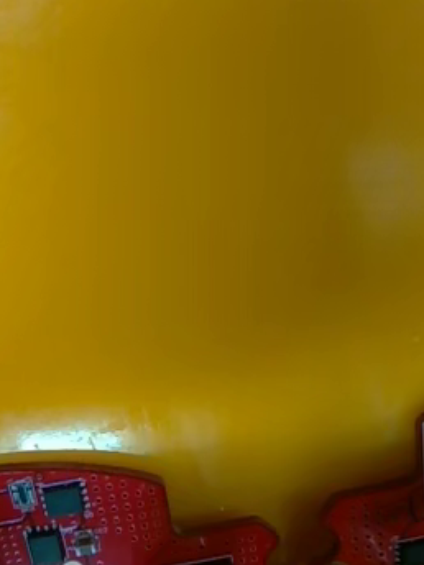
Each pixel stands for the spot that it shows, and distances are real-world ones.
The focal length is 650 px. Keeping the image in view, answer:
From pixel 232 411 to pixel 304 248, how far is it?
0.026 meters

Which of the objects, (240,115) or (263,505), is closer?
(240,115)

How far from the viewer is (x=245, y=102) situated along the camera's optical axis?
0.075m

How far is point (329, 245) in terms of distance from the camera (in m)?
0.085

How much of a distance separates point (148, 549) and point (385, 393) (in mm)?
43

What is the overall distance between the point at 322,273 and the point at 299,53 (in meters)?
0.028

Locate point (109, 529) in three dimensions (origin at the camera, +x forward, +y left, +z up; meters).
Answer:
(0.095, 0.016, -0.038)

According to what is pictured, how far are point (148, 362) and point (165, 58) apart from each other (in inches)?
1.54

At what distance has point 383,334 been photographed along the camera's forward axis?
0.304ft

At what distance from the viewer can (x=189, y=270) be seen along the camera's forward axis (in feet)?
0.272

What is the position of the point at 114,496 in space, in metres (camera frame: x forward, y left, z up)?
(0.094, 0.014, -0.032)

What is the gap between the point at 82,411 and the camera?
3.50 inches

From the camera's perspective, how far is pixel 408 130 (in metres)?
0.081

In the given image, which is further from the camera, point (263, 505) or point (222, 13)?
point (263, 505)

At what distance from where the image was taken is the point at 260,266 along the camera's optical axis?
0.085 m

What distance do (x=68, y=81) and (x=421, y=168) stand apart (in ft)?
0.144

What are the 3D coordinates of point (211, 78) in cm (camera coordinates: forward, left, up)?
(7.3, 0.0, 2.3)

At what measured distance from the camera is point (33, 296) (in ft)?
0.263

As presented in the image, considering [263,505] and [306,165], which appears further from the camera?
[263,505]

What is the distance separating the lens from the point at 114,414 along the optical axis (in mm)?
90

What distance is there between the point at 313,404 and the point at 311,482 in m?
0.015
